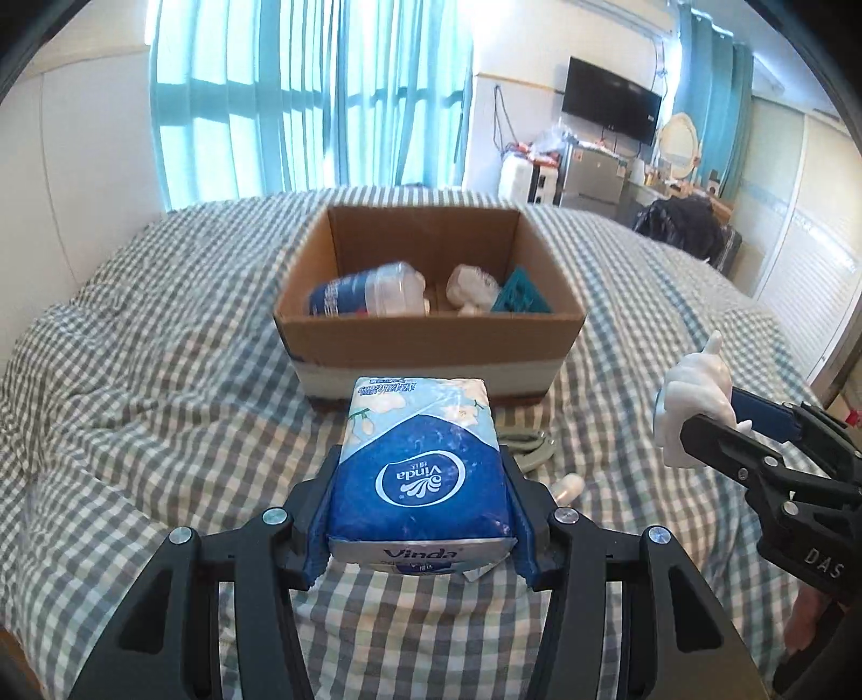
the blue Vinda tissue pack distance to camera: 8.5 cm
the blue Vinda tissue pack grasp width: 5.0 cm
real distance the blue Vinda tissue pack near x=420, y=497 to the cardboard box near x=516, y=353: 16.9 cm
